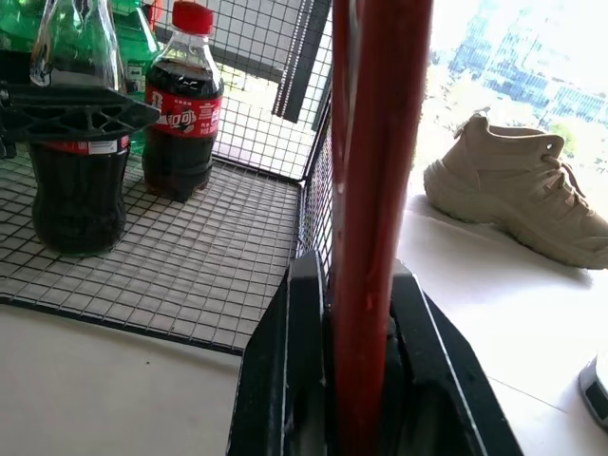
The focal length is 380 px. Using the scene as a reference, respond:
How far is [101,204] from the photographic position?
0.233 metres

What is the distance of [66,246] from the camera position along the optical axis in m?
0.235

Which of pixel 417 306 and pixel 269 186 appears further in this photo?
pixel 269 186

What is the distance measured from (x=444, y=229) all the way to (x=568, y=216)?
0.140m

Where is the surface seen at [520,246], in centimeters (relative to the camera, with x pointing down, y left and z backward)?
(2.6, -27.4, -47.2)

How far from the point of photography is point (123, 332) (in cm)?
20.7

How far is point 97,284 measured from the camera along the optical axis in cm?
22.8

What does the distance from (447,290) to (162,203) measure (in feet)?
0.867

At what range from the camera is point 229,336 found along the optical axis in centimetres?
22.3

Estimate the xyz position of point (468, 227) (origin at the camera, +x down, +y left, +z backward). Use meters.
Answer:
(0.002, -0.211, -0.476)

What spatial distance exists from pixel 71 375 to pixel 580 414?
321mm

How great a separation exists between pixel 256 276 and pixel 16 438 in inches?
6.16

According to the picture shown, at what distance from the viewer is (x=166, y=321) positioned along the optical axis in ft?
0.719

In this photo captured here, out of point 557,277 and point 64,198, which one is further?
point 557,277

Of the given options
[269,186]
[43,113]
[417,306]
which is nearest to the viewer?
[417,306]

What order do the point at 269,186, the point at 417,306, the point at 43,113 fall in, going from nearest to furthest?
the point at 417,306 < the point at 43,113 < the point at 269,186

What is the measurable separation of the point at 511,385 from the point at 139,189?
0.329 metres

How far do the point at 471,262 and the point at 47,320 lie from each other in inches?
14.93

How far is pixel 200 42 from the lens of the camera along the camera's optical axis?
0.886ft

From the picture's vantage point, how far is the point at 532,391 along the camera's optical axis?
266mm

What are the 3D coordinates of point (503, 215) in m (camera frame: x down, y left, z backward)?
(-0.013, -0.243, -0.456)

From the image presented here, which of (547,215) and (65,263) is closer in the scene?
(65,263)

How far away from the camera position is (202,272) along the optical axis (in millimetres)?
263
